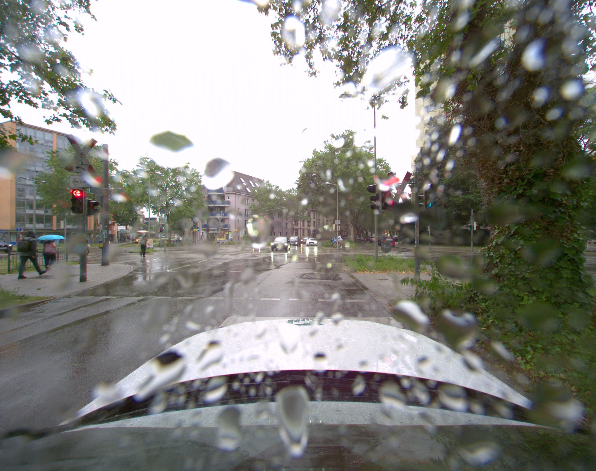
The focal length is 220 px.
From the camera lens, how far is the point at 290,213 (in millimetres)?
64053

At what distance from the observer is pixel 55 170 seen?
725 centimetres

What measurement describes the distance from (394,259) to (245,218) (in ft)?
161

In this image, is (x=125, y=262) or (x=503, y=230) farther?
(x=503, y=230)

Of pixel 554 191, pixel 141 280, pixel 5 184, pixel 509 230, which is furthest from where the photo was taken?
pixel 5 184

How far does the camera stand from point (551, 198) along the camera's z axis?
2289cm

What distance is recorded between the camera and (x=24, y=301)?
205 inches

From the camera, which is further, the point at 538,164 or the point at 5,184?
the point at 5,184

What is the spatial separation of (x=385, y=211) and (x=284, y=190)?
173ft

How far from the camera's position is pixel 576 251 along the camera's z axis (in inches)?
836

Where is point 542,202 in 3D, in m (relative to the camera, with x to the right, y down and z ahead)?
(25.58, -3.38, 23.76)

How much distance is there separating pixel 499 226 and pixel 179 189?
173ft

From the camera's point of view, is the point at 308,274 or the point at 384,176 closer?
the point at 384,176

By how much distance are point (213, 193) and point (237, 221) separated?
840 cm

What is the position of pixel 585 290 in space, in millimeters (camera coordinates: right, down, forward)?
(8173, 1601, 6432)

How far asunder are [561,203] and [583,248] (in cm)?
468

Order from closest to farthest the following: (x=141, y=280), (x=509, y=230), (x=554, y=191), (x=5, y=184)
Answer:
(x=141, y=280), (x=554, y=191), (x=509, y=230), (x=5, y=184)

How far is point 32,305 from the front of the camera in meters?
5.06

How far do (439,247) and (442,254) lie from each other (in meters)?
0.25

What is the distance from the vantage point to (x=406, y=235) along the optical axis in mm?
44896

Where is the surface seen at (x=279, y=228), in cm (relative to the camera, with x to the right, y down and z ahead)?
(-682, -170, 6796)

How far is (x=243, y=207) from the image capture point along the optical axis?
183 feet

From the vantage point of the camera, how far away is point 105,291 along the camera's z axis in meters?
12.2
